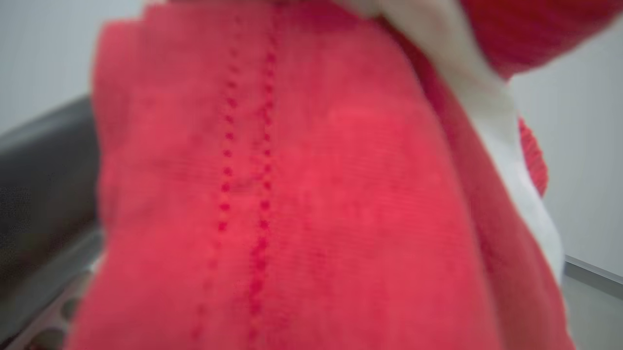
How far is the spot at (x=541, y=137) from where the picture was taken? 0.541 meters
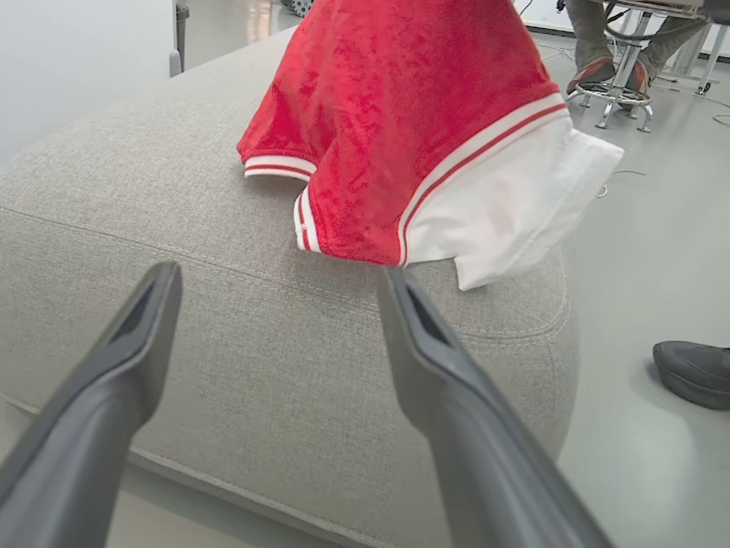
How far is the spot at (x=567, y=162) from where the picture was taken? 0.328 meters
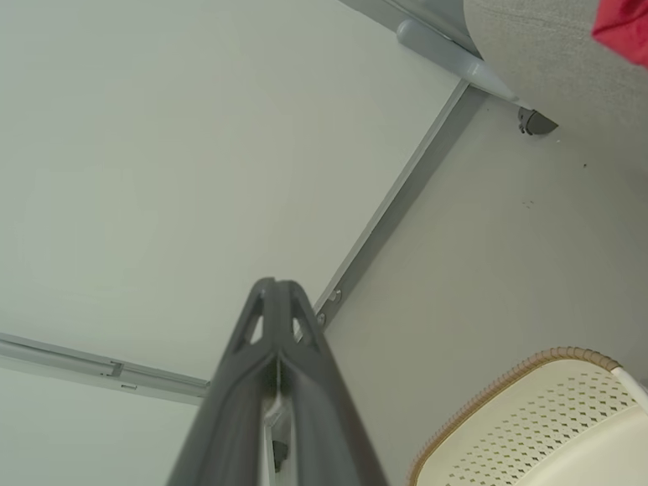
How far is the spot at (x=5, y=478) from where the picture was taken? 0.642 meters
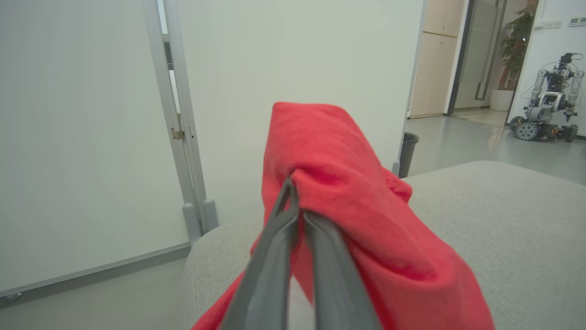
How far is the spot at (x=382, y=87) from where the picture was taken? 0.981 meters
